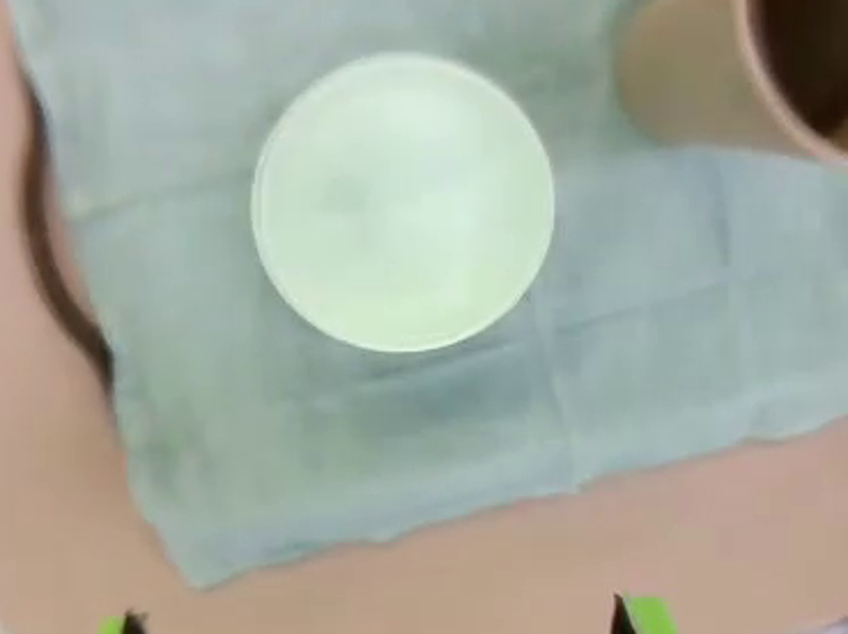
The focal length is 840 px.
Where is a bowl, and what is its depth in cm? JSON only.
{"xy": [403, 180], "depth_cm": 33.5}
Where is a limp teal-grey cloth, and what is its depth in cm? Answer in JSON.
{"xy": [725, 297], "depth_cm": 38.0}
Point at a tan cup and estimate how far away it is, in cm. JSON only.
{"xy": [816, 42], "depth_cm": 28.4}
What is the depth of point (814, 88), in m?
0.291
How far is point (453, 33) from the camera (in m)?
0.343
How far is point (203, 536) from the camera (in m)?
0.394
